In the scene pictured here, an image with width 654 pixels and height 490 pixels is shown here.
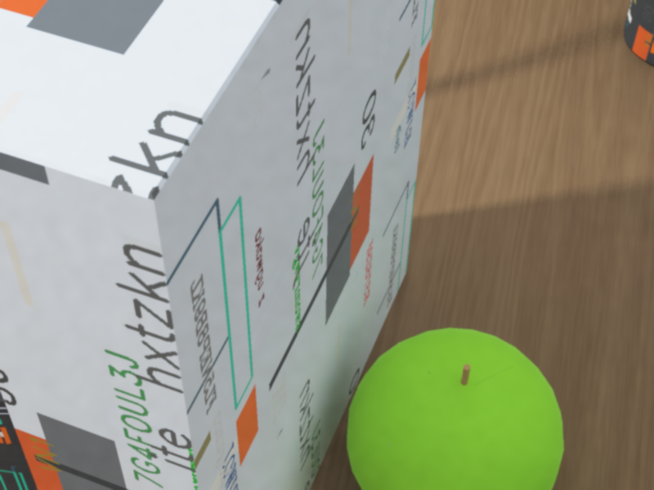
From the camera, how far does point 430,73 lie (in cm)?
64.5

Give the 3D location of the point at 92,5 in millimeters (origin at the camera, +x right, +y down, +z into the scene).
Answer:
(-52, -54, 267)

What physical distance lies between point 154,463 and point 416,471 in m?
0.130

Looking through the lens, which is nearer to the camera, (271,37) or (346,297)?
(271,37)

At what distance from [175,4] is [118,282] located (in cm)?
6.4

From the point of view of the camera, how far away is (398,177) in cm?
46.9

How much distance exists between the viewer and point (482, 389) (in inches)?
16.96

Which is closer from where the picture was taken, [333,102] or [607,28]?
[333,102]

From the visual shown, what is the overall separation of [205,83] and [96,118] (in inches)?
0.95

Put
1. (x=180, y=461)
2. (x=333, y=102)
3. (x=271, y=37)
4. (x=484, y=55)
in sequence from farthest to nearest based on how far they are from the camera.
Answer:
(x=484, y=55) → (x=333, y=102) → (x=180, y=461) → (x=271, y=37)

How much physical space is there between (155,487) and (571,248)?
0.293 metres

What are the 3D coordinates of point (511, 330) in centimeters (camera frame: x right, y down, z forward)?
(8.3, 3.9, 54.0)

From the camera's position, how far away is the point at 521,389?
1.432 feet

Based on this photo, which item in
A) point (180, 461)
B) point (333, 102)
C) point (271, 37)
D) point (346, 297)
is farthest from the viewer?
point (346, 297)

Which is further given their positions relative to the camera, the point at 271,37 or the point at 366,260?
the point at 366,260

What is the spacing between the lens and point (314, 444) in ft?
1.539

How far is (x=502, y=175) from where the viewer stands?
59.9cm

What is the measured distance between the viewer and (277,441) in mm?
404

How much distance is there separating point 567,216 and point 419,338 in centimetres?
15.8

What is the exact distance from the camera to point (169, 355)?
10.89 inches

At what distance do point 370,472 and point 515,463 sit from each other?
0.174 ft

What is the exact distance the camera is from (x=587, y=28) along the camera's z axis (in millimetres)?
669

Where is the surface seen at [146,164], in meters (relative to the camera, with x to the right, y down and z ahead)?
(-0.036, -0.016, 0.237)
